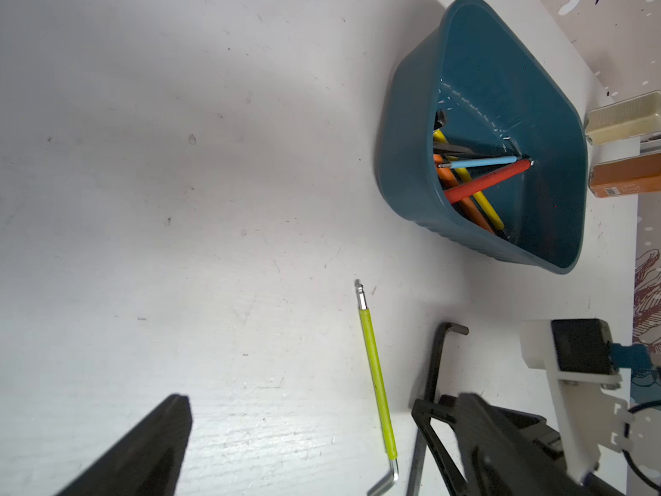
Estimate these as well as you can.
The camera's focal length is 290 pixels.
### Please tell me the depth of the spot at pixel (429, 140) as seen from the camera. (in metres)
0.188

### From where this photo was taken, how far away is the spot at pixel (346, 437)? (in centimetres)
23.0

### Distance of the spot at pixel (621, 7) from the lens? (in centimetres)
42.1

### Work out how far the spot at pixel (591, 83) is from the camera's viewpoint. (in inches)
19.9

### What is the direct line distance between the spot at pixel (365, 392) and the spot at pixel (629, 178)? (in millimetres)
516

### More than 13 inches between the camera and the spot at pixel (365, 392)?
no

